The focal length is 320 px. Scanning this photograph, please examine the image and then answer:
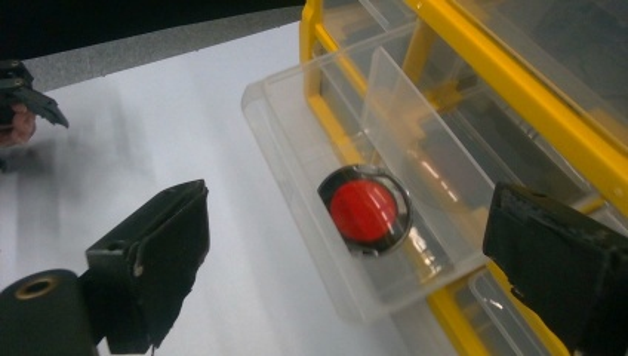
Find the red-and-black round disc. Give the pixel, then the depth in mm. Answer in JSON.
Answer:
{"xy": [365, 209], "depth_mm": 198}

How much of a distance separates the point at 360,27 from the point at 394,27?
2.83 inches

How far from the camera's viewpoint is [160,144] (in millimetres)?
374

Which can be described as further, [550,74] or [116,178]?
[116,178]

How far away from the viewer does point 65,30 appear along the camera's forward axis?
1.124 meters

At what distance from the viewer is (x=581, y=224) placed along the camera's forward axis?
0.214 feet

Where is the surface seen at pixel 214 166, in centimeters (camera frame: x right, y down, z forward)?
(-11.1, -1.2, 36.1)

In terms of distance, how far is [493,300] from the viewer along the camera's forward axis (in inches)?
7.83

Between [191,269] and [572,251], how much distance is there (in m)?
0.083

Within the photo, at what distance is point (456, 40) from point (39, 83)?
1563 millimetres

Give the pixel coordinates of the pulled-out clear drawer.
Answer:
[296,149]

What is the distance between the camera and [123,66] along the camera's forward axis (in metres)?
1.296

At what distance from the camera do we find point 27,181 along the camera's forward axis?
1.141 ft

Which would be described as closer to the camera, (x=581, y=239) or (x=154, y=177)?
(x=581, y=239)

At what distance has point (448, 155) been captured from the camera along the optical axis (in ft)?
0.505

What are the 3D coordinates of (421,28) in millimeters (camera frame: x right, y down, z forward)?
(59, -81, 174)

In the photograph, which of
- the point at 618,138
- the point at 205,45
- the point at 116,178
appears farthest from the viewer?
the point at 205,45

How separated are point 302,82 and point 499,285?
16.6 cm

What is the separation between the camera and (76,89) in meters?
0.408
